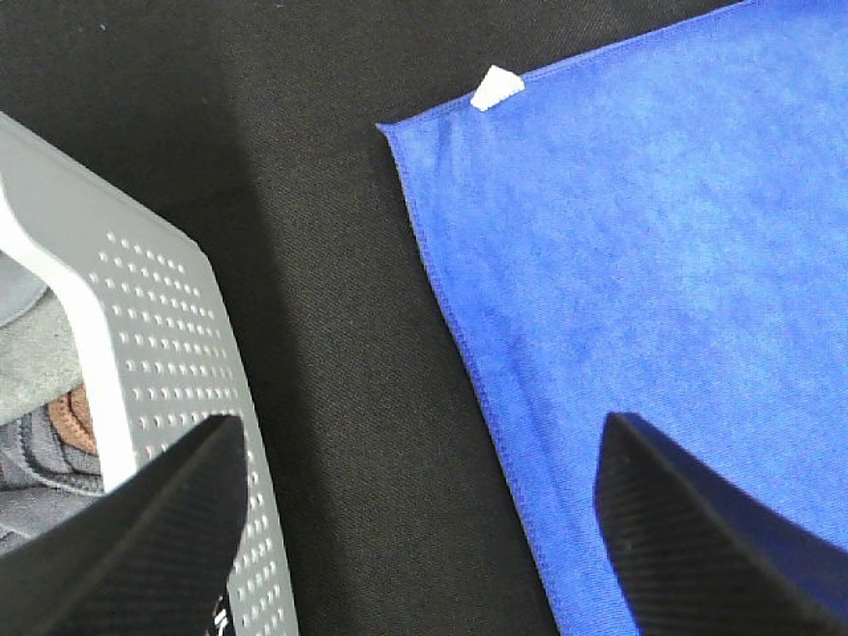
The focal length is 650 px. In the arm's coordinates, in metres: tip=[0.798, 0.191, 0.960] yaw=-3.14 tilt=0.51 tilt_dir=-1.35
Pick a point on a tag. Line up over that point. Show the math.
Tag: pixel (500, 89)
Where the gripper would land: (464, 407)
Gap right in the picture ≈ 0.019 m
Gap up in the picture ≈ 0.177 m
Picture right, in the arm's axes = (cos(yaw), sin(yaw)) = (cos(-3.14), sin(-3.14)) = (-1.000, -0.002)
Picture up, in the arm's axes = (-sin(yaw), cos(yaw)) = (0.002, -1.000)
Move = gap right · picture right + gap up · picture up = 0.019 · (-1.000, -0.002) + 0.177 · (0.002, -1.000) = (-0.019, -0.177) m
New position = tip + move = (0.798, 0.191) + (-0.019, -0.177) = (0.779, 0.014) m
Length of the move = √((-0.019)² + (-0.177)²) = 0.178 m
Lined up already (within 0.02 m)? 0.178 ≥ 0.02, so no
